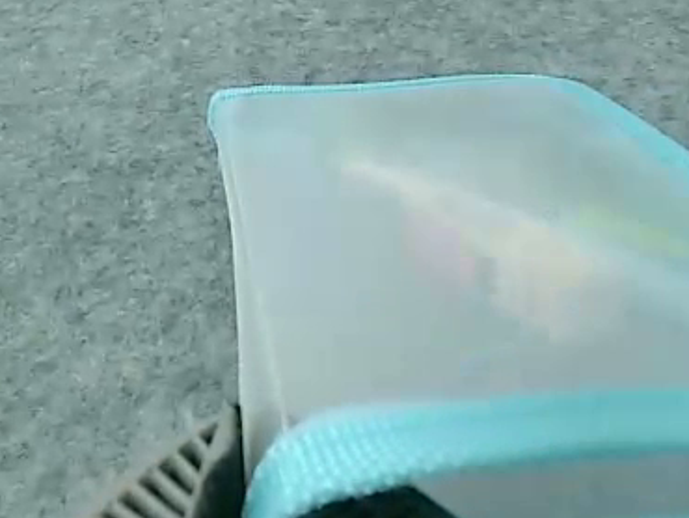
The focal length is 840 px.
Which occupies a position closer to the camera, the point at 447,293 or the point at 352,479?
the point at 352,479

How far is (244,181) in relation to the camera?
253 millimetres

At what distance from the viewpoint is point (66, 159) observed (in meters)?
0.31

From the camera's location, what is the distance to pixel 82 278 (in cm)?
26.7

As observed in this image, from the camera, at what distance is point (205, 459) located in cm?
11.3

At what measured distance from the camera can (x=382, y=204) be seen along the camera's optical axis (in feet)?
0.80

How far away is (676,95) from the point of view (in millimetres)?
306

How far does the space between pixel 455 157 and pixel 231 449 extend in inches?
6.47

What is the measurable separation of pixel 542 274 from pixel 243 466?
0.12 m

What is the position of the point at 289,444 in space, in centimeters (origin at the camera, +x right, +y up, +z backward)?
(-0.7, -2.4, -10.9)

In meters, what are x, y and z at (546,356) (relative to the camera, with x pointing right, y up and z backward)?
(0.049, -0.024, -0.201)

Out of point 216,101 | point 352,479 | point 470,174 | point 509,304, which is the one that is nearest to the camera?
point 352,479

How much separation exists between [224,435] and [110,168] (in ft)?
0.66

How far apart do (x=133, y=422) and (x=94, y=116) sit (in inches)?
5.53

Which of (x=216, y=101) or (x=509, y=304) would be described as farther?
(x=216, y=101)

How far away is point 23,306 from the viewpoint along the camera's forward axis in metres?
0.26

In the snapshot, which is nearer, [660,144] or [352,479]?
[352,479]

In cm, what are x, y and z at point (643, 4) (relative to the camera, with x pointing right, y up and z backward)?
(12.0, 10.2, -34.3)

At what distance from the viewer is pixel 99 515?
0.10 m

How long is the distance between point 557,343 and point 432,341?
30 mm

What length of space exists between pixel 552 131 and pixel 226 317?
12.1 cm

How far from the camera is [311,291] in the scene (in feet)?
0.70

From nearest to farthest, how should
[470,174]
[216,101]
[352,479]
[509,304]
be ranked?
1. [352,479]
2. [509,304]
3. [470,174]
4. [216,101]
